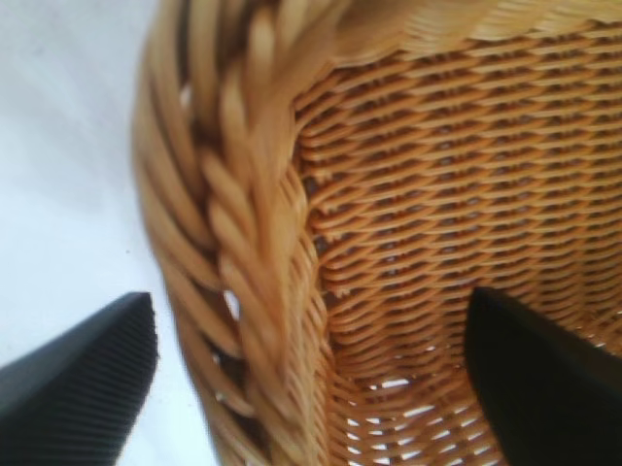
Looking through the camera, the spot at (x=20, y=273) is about 150mm away.
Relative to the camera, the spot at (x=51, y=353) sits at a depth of 88mm.
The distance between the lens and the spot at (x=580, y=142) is 177mm.
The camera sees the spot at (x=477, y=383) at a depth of 118mm.
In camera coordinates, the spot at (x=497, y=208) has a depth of 176mm.
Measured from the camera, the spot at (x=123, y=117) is 146mm away.
